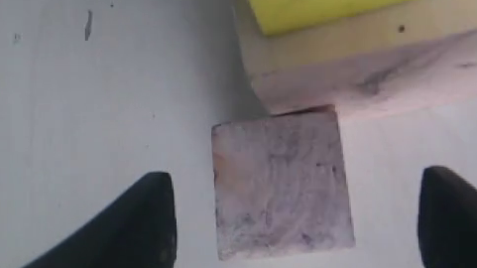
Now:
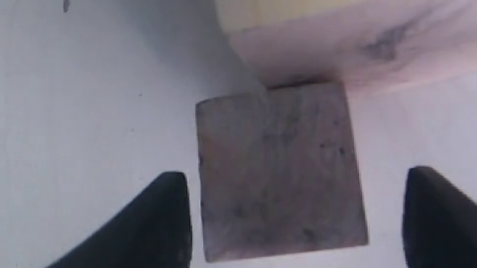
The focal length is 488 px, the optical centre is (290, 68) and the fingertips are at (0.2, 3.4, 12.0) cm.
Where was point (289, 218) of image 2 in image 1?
[290, 224]
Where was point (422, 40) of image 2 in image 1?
[401, 80]
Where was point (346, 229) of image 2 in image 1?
[337, 234]
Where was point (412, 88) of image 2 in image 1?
[391, 117]
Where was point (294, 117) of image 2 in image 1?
[294, 140]
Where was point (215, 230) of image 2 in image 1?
[227, 234]
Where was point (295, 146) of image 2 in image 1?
[295, 164]
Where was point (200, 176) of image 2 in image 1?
[215, 187]
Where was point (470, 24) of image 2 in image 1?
[439, 69]
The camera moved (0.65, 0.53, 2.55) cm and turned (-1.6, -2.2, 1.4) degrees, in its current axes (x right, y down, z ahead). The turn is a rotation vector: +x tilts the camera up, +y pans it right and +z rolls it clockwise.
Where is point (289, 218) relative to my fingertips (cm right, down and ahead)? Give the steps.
Match in image 1: (290, 224)
Lens distortion: small
Corrected for the turn = (290, 224) rotated by (1.6, 2.2, -1.4) degrees = (312, 209)
Parallax in x = 312 - 289 = 23 px
Pixels from centre = 312 - 290 = 22 px
Depth = (focal length · move right - pixels from centre · move ahead) / parallax = (488 · 0.65 - 22 · 2.55) / 23 = (317.2 - 56.1) / 23 = 261.1 / 23 = 11.4 cm
Right of the camera = (x - centre x) · depth / focal length = (289 - 290) · 11.4 / 488 = 0.0 cm
Down from the camera = (y - centre y) · depth / focal length = (218 - 68) · 11.4 / 488 = 3.5 cm
Offset = (right, down, depth) - fingertips = (0.0, 3.5, 11.4) - (0.2, 3.4, 12.0) = (-0.2, 0.1, -0.6) cm
Between the fingers? yes
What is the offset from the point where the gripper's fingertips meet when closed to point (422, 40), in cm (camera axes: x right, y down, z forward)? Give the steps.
Match in image 1: (401, 80)
Lens distortion: small
Corrected for the turn = (401, 80) rotated by (1.6, 2.2, -1.4) degrees = (421, 63)
Parallax in y = 63 - 40 = 23 px
Pixels from centre = 63 - 68 = -5 px
Depth = (focal length · move down - pixels from centre · move ahead) / parallax = (488 · 0.53 - (-5) · 2.55) / 23 = (258.64 - (-12.75)) / 23 = 271.39 / 23 = 11.8 cm
Right of the camera = (x - centre x) · depth / focal length = (422 - 290) · 11.8 / 488 = 3.2 cm
Down from the camera = (y - centre y) · depth / focal length = (40 - 68) · 11.8 / 488 = -0.7 cm
Offset = (right, down, depth) - fingertips = (3.2, -0.7, 11.8) - (0.2, 3.4, 12.0) = (3.0, -4.1, -0.2) cm
Between the fingers? no
